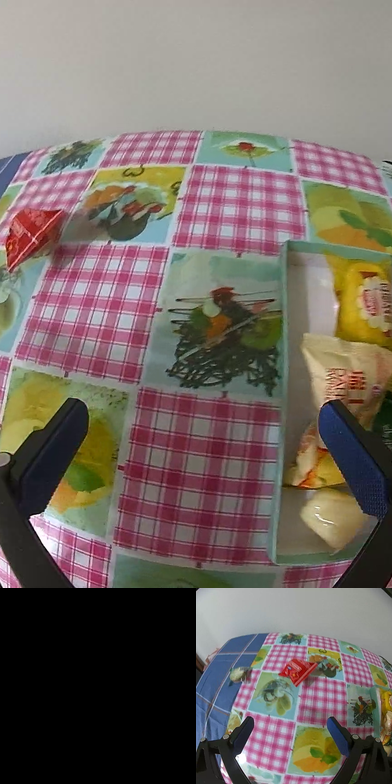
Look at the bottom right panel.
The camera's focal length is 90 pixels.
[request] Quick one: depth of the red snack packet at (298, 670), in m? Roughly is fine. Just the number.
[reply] 0.20
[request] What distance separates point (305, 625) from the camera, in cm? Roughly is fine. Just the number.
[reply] 32
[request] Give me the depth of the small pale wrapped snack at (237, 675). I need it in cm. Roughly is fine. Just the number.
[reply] 23
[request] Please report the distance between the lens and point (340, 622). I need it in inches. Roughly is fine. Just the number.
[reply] 11
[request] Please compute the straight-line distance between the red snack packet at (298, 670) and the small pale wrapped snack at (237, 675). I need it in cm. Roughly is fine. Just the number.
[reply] 17
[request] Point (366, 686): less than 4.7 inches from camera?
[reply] No
